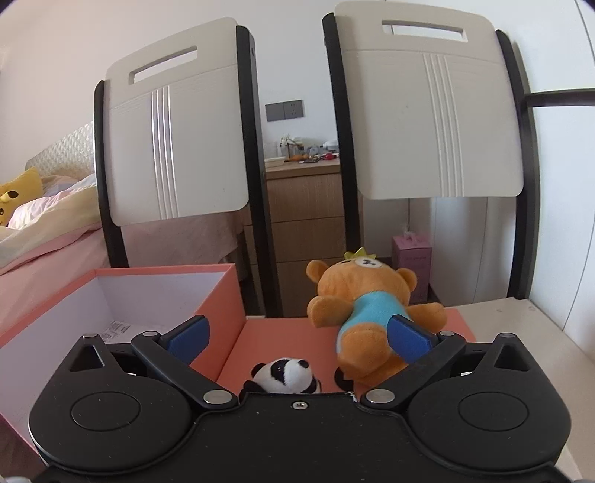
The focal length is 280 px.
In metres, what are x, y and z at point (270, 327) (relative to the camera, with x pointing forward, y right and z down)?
(0.358, -0.042, 0.105)

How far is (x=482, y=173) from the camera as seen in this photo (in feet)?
1.131

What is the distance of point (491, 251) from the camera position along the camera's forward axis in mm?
537

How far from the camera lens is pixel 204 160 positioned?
38.7 cm

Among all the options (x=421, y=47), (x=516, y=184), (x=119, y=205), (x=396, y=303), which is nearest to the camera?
(x=396, y=303)

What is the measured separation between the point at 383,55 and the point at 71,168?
68.08 inches

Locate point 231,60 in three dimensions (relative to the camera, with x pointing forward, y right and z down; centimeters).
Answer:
(33.9, -10.8, -28.6)

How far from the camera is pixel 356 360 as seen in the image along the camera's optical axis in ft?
0.688

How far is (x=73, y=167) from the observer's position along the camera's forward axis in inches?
45.82

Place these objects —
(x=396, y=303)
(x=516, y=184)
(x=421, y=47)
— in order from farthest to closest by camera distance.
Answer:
(x=516, y=184), (x=421, y=47), (x=396, y=303)

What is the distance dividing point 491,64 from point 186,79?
1.632 ft

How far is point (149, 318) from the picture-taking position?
0.421 metres

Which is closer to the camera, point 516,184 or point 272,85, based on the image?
point 516,184

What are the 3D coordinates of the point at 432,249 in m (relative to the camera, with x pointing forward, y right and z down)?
(0.974, 0.495, -0.001)

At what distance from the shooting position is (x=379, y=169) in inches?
14.34

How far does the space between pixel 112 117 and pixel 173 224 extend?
341 mm

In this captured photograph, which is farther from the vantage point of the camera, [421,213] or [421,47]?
[421,213]

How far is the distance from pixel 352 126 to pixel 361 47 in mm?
130

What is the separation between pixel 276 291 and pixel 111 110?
1.498 feet

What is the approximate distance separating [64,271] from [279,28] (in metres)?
1.282

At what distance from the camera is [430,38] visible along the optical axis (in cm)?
29.9

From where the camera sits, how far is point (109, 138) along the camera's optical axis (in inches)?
15.43

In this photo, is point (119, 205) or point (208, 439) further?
point (119, 205)
